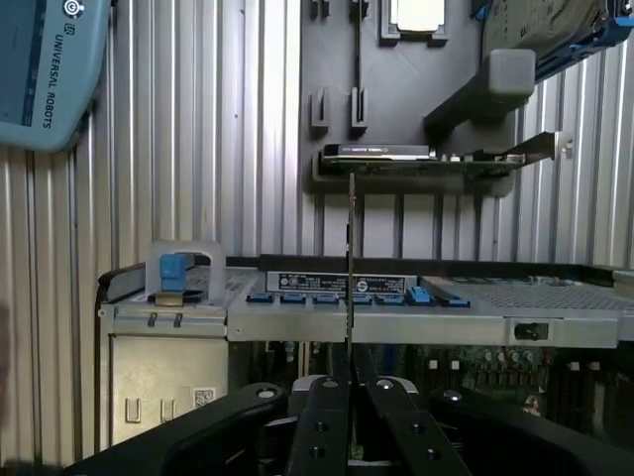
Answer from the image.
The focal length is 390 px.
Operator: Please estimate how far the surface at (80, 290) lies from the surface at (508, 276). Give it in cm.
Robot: 41.6 cm
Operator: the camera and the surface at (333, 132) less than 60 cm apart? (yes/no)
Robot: Yes
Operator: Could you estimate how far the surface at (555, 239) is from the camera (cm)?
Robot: 39.6 cm
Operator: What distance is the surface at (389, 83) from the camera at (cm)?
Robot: 37.1 cm
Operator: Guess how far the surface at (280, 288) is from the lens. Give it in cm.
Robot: 36.9 cm
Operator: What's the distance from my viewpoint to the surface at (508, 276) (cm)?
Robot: 37.5 cm
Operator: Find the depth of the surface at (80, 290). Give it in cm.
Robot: 37.8 cm
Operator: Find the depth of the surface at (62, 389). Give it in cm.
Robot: 38.3 cm
